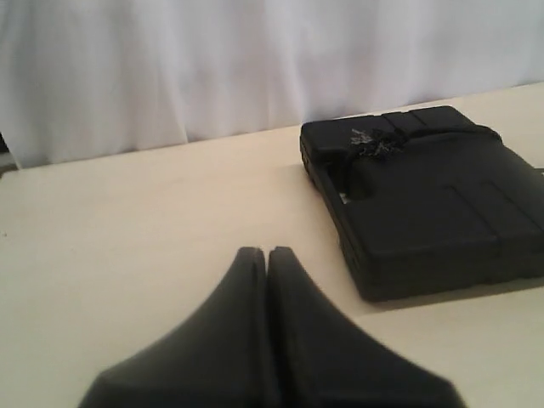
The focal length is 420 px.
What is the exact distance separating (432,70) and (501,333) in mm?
519

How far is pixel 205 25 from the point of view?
23.25 inches

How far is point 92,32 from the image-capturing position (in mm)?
553

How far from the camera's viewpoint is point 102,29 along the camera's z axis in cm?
55.3

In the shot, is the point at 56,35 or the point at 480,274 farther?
the point at 56,35

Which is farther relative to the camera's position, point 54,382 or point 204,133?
point 204,133

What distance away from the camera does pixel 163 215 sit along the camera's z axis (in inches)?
19.75

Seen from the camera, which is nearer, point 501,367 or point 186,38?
point 501,367

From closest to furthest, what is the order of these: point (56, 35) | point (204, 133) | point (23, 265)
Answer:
point (23, 265)
point (56, 35)
point (204, 133)

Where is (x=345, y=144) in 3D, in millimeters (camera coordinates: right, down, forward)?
(88, -48, 489)

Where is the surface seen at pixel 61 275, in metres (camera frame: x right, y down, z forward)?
(-0.209, 0.091, 0.422)

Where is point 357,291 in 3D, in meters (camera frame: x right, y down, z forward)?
(0.078, 0.095, 0.376)

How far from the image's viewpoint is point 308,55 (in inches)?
25.99

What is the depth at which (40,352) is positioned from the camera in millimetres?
343

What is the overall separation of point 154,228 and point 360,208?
0.781ft

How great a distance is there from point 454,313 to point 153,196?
0.370m

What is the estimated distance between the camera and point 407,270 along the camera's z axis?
339mm

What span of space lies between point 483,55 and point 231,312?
31.50 inches

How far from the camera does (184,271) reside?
0.414 meters

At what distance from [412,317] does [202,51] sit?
0.453m

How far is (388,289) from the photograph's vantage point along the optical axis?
349 mm

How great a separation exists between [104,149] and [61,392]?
40.4 centimetres

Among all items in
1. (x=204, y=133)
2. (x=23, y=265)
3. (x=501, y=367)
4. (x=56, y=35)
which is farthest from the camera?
(x=204, y=133)
